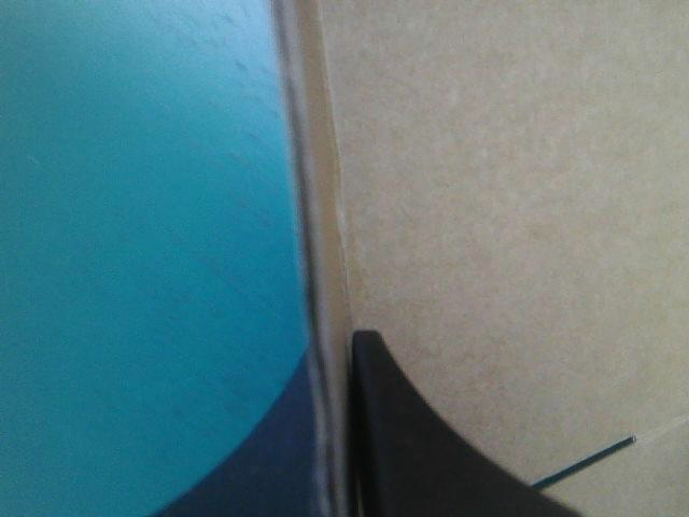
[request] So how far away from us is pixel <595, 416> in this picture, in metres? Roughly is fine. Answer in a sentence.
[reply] The distance from the camera to pixel <595, 416> is 0.26 m.
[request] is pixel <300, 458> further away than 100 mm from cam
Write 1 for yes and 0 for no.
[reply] 0
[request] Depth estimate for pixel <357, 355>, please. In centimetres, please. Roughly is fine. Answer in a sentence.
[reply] The distance between the lens and pixel <357, 355> is 10 cm.
